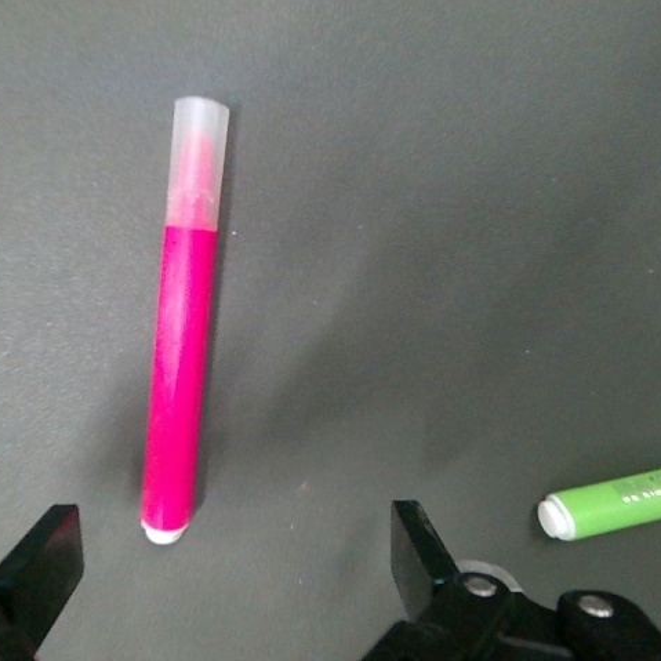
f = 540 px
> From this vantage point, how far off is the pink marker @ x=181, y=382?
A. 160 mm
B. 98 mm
A. 160 mm
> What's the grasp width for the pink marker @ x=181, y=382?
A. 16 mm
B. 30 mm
A. 16 mm
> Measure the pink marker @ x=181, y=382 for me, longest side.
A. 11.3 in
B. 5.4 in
B. 5.4 in
